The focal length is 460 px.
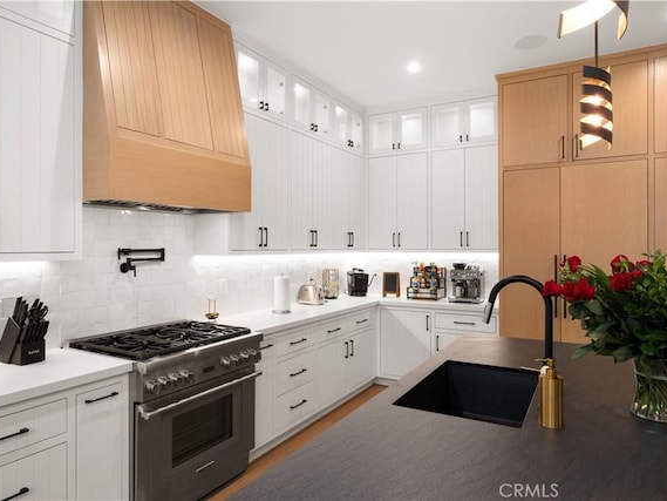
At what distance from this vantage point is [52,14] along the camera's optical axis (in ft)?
7.36

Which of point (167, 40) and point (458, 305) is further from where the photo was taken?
point (458, 305)

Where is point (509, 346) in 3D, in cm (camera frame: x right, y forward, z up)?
(92, 245, -50)

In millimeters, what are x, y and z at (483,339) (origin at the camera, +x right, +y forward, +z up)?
(847, 2637, -503)

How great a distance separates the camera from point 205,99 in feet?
9.47

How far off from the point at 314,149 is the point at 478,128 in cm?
173

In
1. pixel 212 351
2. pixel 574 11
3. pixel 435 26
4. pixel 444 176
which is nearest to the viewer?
pixel 574 11

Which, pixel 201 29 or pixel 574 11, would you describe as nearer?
pixel 574 11

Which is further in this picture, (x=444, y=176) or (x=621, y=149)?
(x=444, y=176)

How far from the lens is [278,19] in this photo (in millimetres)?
3146

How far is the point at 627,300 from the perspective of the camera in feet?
4.20

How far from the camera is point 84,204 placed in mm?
2578

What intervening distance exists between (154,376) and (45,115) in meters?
1.36

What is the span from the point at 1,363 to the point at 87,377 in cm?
53

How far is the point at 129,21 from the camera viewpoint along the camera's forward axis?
2474 millimetres

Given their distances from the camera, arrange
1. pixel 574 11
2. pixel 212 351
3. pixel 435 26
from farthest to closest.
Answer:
pixel 435 26 > pixel 212 351 > pixel 574 11

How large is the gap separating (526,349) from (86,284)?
2445 millimetres

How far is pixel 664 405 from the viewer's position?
137cm

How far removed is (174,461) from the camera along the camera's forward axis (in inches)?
94.2

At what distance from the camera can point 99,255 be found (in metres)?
2.70

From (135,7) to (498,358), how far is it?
2635 millimetres

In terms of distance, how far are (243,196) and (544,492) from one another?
2.52m

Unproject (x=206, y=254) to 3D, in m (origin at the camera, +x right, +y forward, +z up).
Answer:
(-0.91, 3.31, -0.03)
